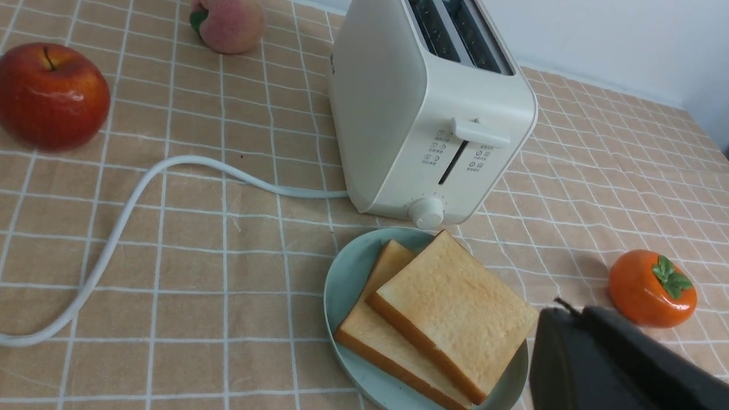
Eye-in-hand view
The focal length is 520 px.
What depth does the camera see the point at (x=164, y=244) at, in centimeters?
39.7 cm
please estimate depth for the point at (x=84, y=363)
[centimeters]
32.2 cm
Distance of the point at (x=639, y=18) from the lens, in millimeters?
871 mm
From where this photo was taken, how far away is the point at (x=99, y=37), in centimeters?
51.0 cm
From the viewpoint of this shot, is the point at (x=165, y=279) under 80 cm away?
Yes
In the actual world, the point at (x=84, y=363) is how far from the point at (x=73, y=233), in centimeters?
9.9 cm
